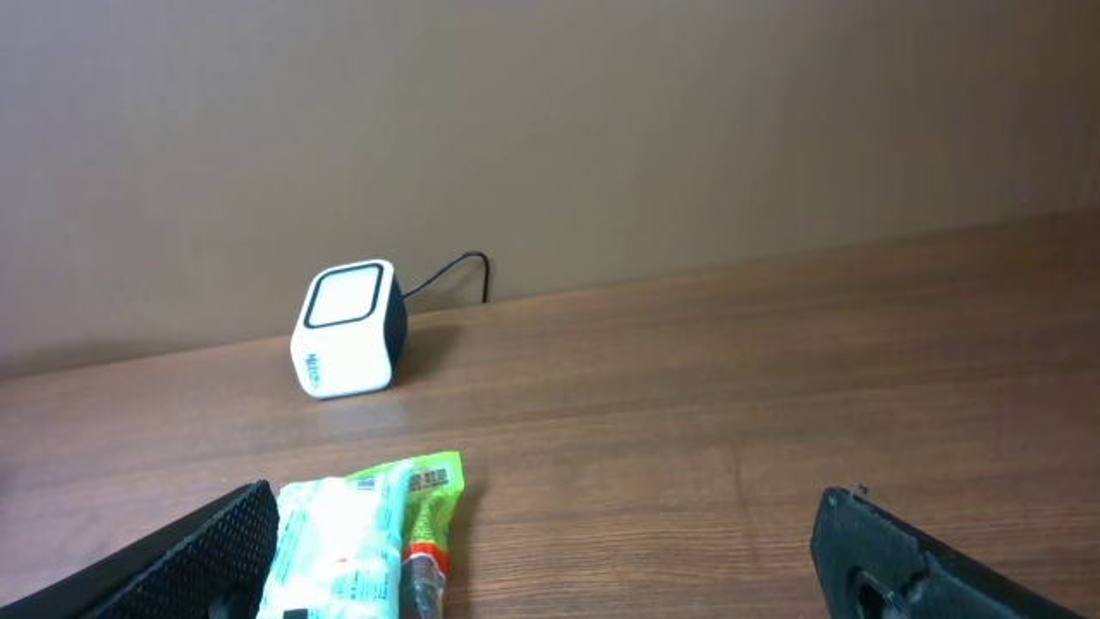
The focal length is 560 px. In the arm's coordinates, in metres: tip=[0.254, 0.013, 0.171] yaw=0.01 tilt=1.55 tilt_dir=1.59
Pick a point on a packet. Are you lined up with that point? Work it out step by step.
Packet: at (437, 482)
Where the gripper would land, going straight down: below the picture
Error right in the picture ≈ -0.100 m
Error up in the picture ≈ 0.195 m
Picture right, in the arm's axes = (cos(yaw), sin(yaw)) = (cos(0.01), sin(0.01)) = (1.000, 0.010)
Picture up, in the arm's axes = (-sin(yaw), cos(yaw)) = (-0.010, 1.000)
Move = error right × picture right + error up × picture up = -0.100 × (1.000, 0.010) + 0.195 × (-0.010, 1.000) = (-0.102, 0.194) m
Goal = tip + move = (0.254, 0.013) + (-0.102, 0.194) = (0.152, 0.207) m
Distance to move = √((-0.102)² + 0.194²) = 0.219 m
Lined up (within 0.02 m)? 0.219 ≥ 0.02, so no
